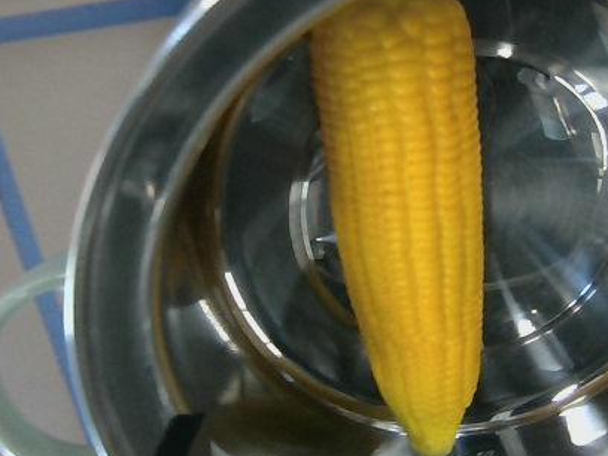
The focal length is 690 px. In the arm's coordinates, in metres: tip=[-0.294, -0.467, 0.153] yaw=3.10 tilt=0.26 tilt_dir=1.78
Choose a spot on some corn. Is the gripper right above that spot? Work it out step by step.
Corn: pixel (392, 54)
Spot straight below the gripper: (386, 288)
Error right in the image ≈ 0.001 m
Error up in the image ≈ 0.076 m
Image right, in the arm's axes = (cos(yaw), sin(yaw)) = (cos(3.10), sin(3.10)) = (-0.999, 0.042)
Image up, in the arm's axes = (-sin(yaw), cos(yaw)) = (-0.042, -0.999)
Move = error right · image right + error up · image up = 0.001 · (-0.999, 0.042) + 0.076 · (-0.042, -0.999) = (-0.004, -0.076) m
New position = tip + move = (-0.294, -0.467) + (-0.004, -0.076) = (-0.298, -0.543) m
Length of the move = √((-0.004)² + (-0.076)²) = 0.076 m
Lined up (within 0.02 m)? 0.076 ≥ 0.02, so no
